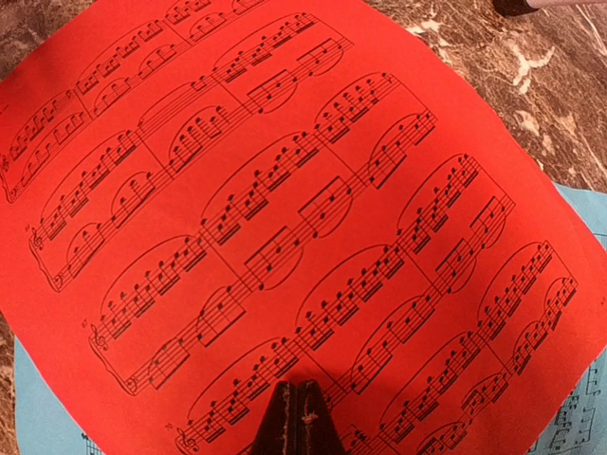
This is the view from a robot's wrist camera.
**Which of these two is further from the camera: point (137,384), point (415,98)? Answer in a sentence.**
Comparing how far point (137,384) and point (415,98) are from the camera, the farther is point (415,98).

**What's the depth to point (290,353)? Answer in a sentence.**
In this image, the depth of point (290,353) is roughly 9.7 cm.

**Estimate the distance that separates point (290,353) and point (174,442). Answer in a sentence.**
In the real scene, point (290,353) and point (174,442) are separated by 5.3 cm, point to point.

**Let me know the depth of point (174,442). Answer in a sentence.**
The camera depth at point (174,442) is 9.0 cm.

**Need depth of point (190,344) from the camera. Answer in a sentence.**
The camera is separated from point (190,344) by 9.6 cm.

